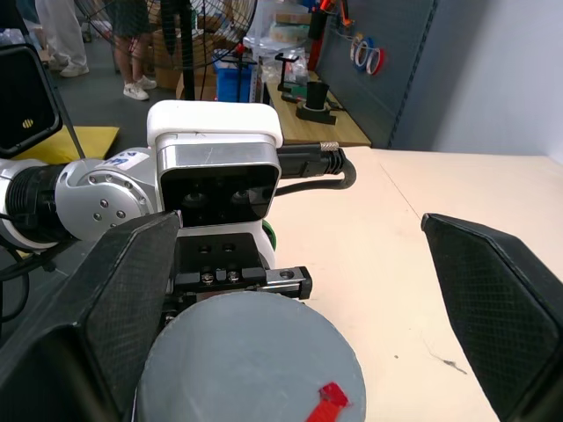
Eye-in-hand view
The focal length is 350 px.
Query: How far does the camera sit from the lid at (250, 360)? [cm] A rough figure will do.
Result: 8 cm from the camera.
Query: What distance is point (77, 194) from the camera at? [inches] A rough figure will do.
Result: Around 9 in.
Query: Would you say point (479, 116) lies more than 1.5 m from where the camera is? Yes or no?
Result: No
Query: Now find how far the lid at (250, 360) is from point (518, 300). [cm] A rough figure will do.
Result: Roughly 6 cm.
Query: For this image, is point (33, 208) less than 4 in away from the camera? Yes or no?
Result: No
